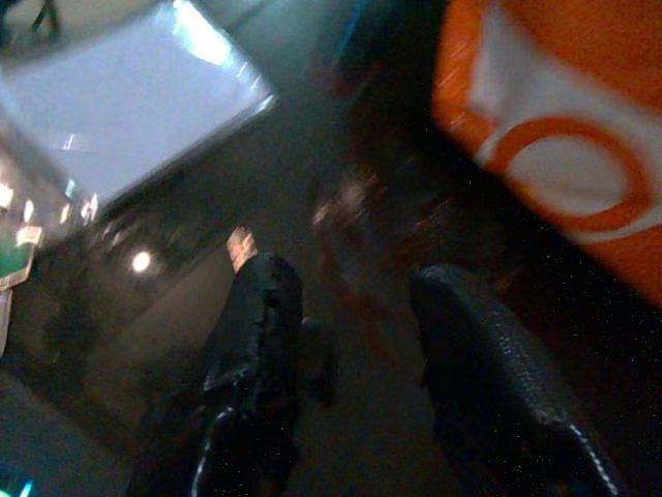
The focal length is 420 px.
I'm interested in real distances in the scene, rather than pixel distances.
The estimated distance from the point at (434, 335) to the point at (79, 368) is 10.6 centimeters.
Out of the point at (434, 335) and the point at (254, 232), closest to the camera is the point at (434, 335).
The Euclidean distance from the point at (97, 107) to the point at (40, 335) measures 7.9 centimeters.
